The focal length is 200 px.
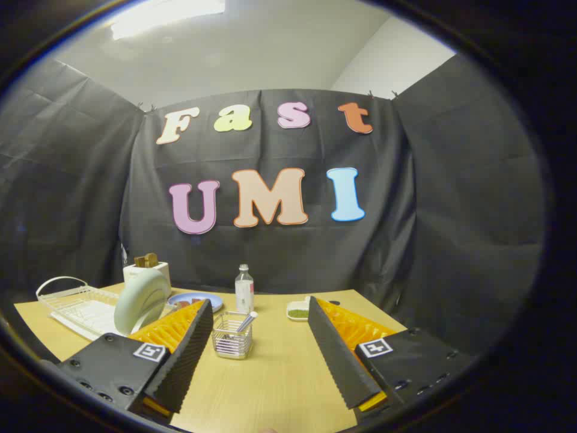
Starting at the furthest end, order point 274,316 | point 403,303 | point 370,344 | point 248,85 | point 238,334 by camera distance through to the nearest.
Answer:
1. point 248,85
2. point 403,303
3. point 274,316
4. point 238,334
5. point 370,344

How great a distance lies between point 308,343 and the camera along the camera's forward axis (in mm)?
383

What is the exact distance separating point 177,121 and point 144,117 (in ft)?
1.143

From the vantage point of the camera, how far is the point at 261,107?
106.5cm

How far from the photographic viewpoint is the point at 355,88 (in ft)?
4.122

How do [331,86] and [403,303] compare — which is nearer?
[403,303]

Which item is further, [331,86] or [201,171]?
[331,86]

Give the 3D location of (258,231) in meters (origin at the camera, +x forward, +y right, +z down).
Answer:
(0.955, -0.145, 0.086)

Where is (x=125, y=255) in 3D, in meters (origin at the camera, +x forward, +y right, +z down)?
(0.877, -0.988, 0.266)

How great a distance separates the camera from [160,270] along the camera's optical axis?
62.0 cm

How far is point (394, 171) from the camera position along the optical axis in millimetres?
895

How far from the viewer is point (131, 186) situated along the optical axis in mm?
931

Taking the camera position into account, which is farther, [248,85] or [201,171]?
[248,85]

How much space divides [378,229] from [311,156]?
0.545m

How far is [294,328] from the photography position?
465 millimetres

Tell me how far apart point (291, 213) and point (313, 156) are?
370 millimetres

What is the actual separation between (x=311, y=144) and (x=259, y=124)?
342 mm

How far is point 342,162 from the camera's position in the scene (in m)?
0.983

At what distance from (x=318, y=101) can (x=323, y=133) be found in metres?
0.302

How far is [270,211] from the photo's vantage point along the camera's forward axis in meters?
0.963

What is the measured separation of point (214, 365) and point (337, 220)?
831mm

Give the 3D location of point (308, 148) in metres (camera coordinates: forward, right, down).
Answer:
(1.007, 0.117, -0.422)

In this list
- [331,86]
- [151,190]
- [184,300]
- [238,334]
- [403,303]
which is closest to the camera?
[238,334]
